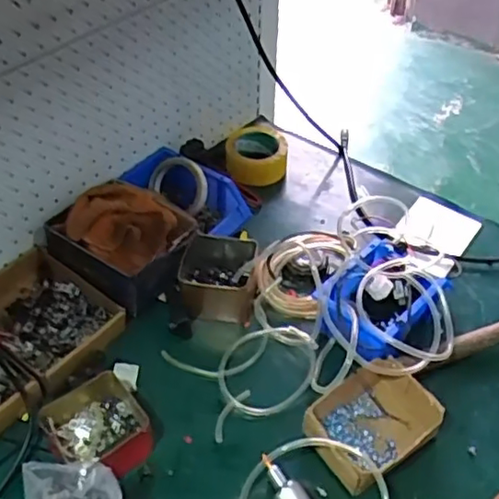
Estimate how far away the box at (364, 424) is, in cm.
72.6
